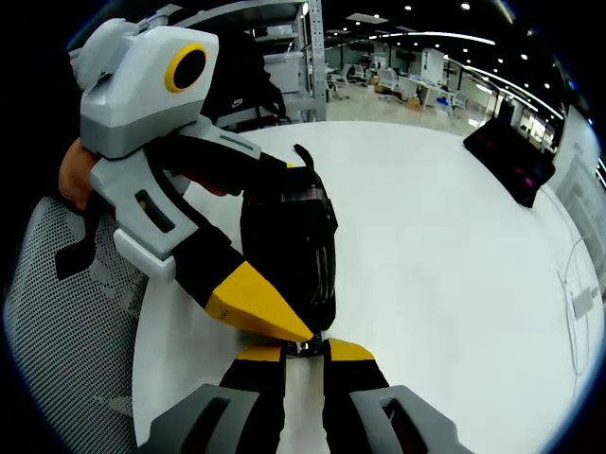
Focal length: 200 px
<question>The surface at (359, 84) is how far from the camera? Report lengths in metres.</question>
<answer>Approximately 3.120 metres.</answer>
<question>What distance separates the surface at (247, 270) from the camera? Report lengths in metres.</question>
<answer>Roughly 0.087 metres from the viewpoint.</answer>
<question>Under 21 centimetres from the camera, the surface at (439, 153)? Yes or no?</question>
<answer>no</answer>
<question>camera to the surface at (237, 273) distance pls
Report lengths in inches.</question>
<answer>Approximately 3.3 inches.</answer>
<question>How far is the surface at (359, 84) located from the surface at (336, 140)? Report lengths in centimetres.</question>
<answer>That's roughly 427.0 centimetres.</answer>
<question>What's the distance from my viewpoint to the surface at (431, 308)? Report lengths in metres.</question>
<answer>The surface at (431, 308) sits about 0.137 metres away.</answer>
